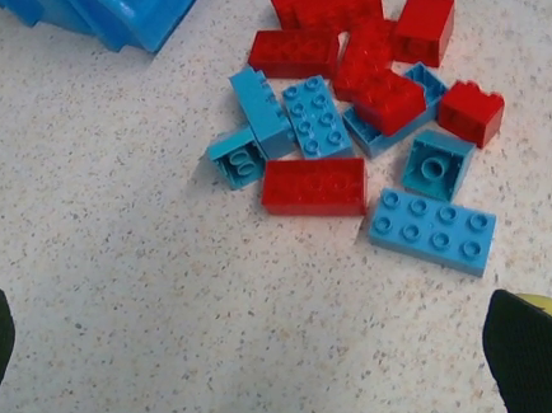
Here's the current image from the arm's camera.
On a mirror-reversed display of this view, which side of the light blue brick near 439,159 would the red lego near 321,187 show up on, right or left?
=> Right.
If you removed whichever of the red lego near 321,187 or the light blue lego near 434,231 is further left in the image, which would remain?
=> The light blue lego.
